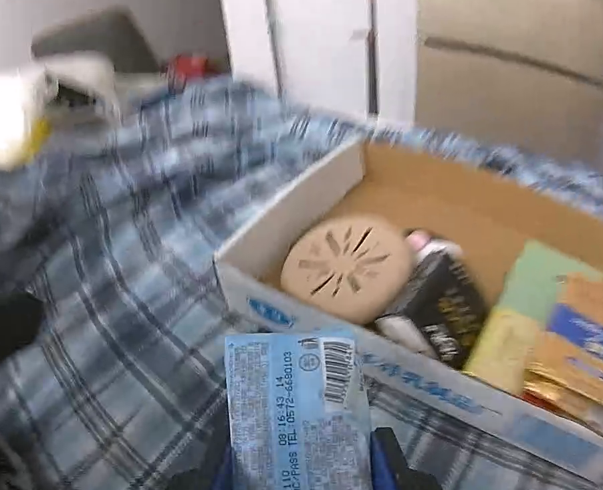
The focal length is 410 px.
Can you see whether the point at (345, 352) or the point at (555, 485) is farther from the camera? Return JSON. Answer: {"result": "point at (555, 485)"}
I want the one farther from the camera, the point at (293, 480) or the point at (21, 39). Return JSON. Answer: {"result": "point at (21, 39)"}
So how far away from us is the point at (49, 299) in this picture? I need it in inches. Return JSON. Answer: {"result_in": 10.6}
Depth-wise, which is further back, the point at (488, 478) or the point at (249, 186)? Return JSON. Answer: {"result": "point at (249, 186)"}
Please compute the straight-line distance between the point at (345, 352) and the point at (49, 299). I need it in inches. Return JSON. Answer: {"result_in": 10.1}
